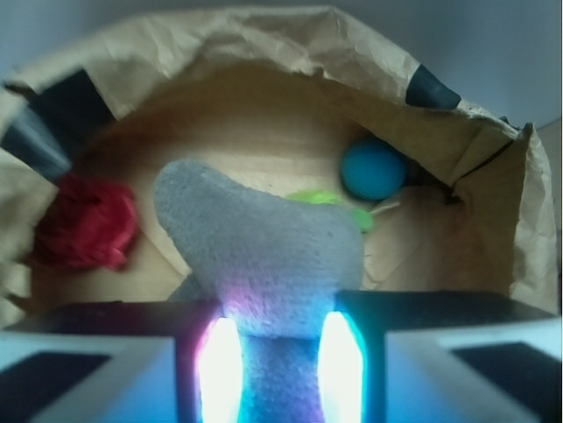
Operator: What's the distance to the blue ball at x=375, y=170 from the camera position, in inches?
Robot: 7.1
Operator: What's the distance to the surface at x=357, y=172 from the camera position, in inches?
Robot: 7.3
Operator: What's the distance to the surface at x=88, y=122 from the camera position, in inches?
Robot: 4.0
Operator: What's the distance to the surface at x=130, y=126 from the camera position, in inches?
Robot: 7.1
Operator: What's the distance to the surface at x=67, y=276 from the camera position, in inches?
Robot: 6.9
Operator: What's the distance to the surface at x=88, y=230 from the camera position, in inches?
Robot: 5.9
